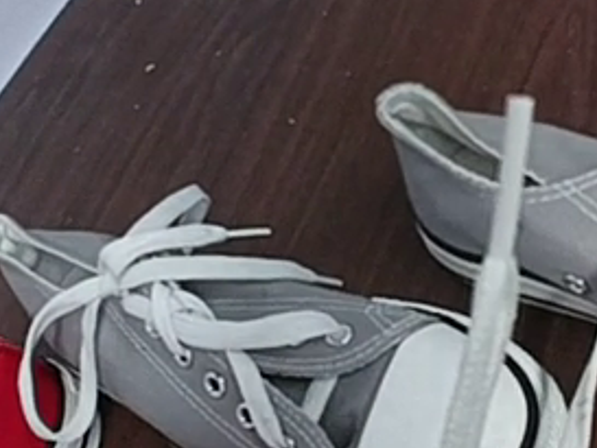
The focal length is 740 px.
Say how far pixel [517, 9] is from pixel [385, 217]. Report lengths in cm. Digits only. 12.7
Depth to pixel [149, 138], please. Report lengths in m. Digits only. 0.421
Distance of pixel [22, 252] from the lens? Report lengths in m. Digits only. 0.317
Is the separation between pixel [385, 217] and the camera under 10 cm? no
